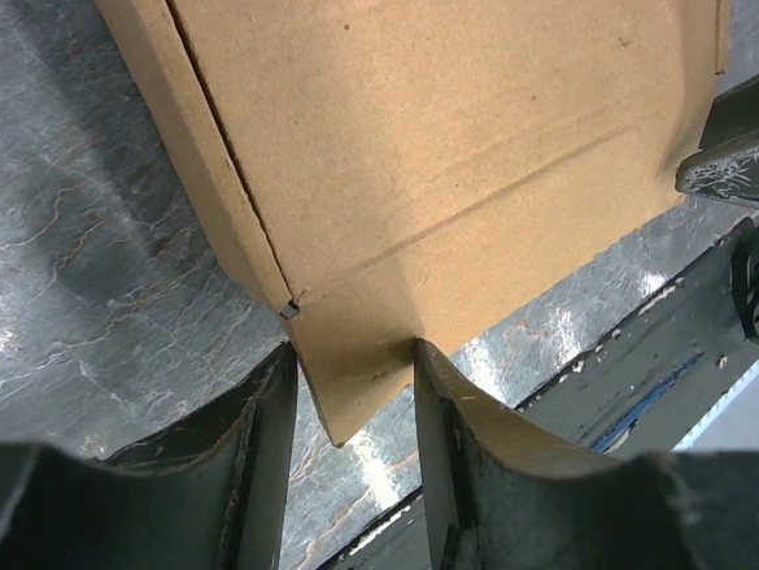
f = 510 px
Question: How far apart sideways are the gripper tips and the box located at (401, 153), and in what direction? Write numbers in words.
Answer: right one centimetre

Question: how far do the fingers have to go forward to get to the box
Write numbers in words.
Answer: two centimetres

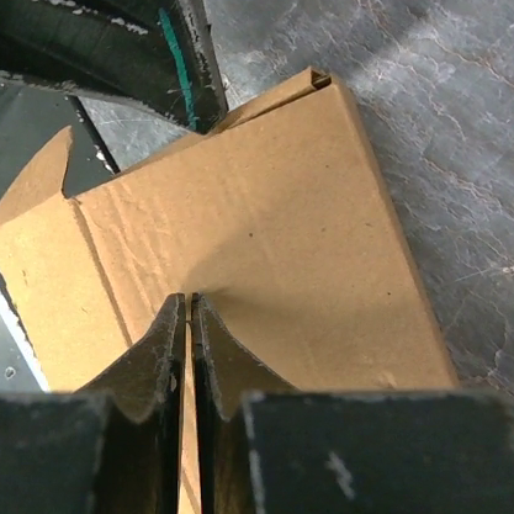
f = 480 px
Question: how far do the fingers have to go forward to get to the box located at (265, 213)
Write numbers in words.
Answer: two centimetres

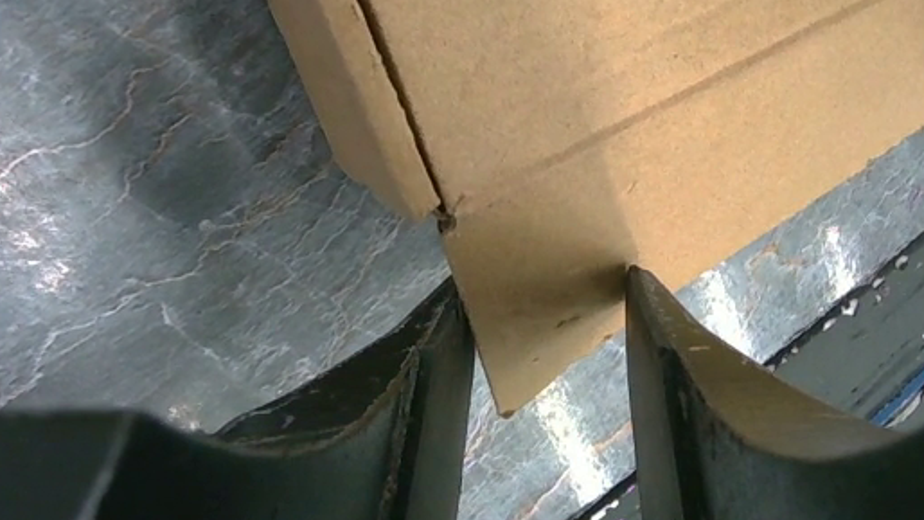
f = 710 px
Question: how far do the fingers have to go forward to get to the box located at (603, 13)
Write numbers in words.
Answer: two centimetres

